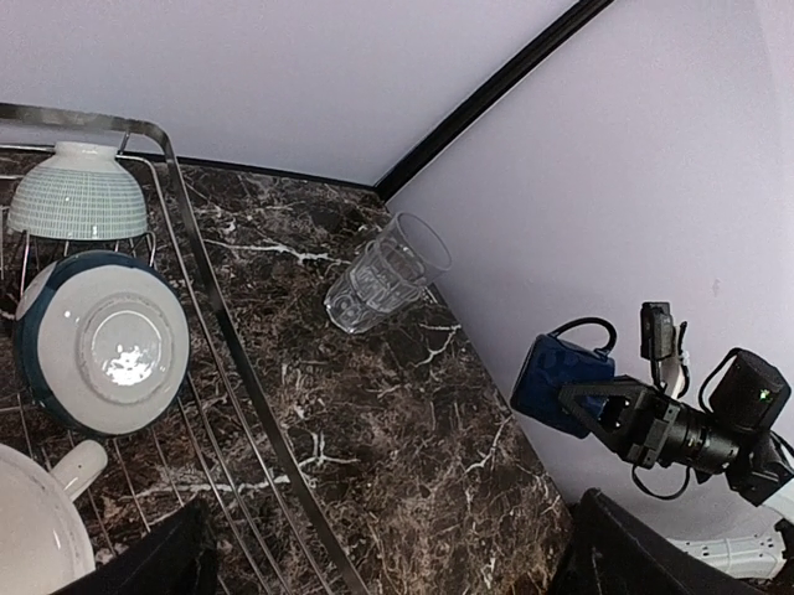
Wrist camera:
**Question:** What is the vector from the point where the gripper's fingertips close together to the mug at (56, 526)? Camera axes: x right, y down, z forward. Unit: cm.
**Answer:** -13.7, 3.9, 2.7

